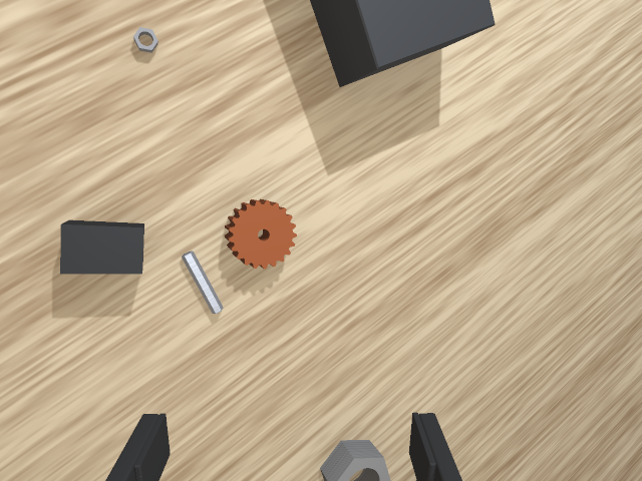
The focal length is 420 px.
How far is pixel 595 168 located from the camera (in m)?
0.34

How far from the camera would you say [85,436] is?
8.76 inches

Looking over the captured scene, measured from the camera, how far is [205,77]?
220 millimetres

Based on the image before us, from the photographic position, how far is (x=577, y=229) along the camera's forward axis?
34.0cm

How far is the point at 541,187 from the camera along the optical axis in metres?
0.32

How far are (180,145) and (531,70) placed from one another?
0.25 metres

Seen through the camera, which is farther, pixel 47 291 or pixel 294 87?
pixel 294 87

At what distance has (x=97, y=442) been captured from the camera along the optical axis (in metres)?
0.23

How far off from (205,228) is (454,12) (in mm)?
174

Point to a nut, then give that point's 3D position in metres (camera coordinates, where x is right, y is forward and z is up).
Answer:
(355,460), at (0.022, 0.265, -0.138)

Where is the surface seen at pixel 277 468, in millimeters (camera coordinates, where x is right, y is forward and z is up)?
(-28, 268, -145)

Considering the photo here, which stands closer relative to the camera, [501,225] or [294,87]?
[294,87]

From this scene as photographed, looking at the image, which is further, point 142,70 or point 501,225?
point 501,225

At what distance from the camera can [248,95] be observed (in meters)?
0.23

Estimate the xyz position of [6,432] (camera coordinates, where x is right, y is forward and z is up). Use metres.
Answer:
(-0.156, 0.208, -0.095)

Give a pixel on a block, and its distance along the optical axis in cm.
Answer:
[101, 248], 19.4 cm

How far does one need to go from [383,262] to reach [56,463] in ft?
0.70

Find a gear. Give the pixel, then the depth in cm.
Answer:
(270,237), 23.0 cm

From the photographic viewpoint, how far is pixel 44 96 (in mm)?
196

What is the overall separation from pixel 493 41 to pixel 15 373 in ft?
1.12
